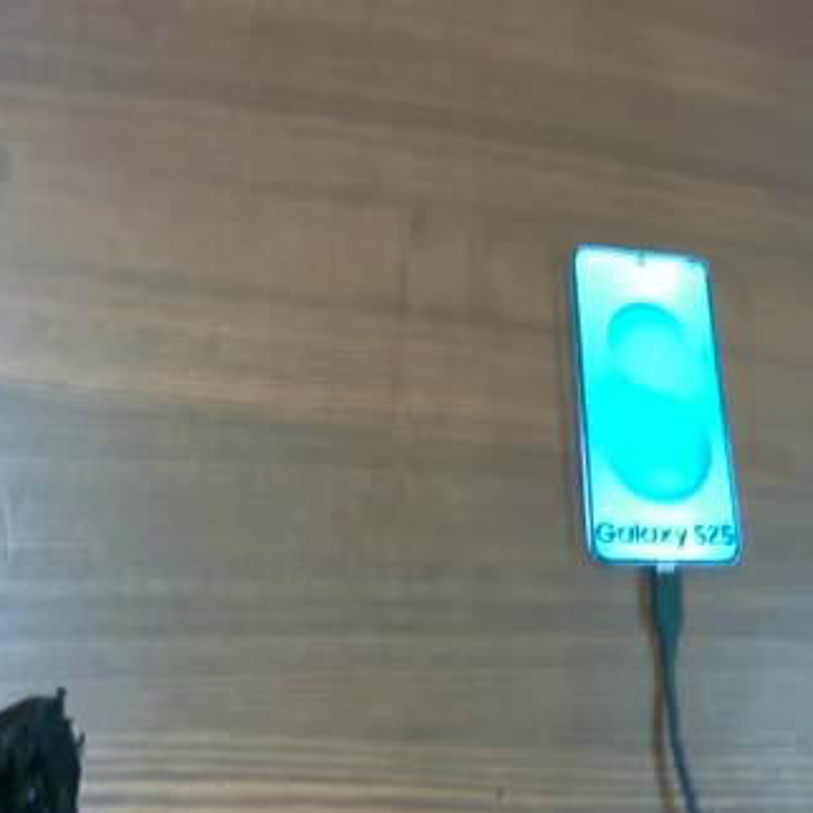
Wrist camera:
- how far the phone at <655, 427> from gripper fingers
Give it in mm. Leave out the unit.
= 281
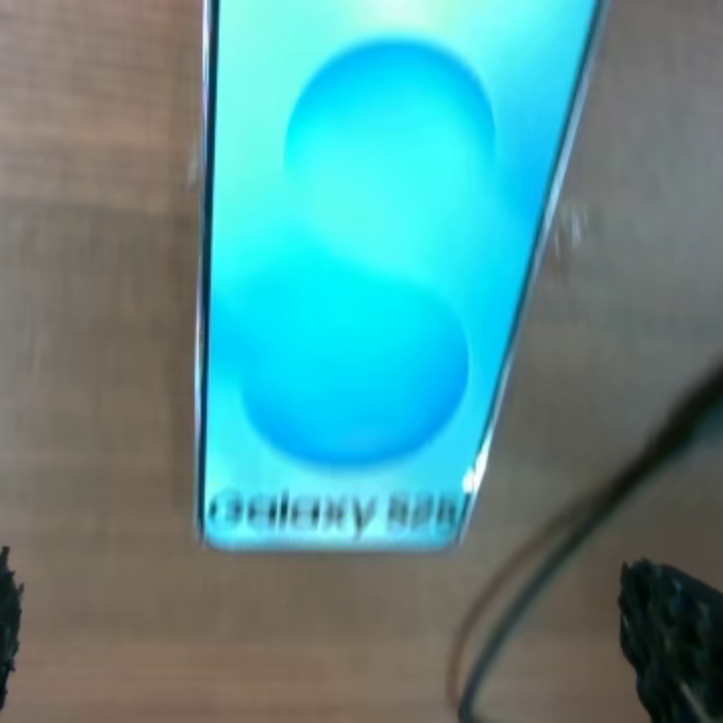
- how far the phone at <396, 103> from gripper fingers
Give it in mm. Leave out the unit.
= 86
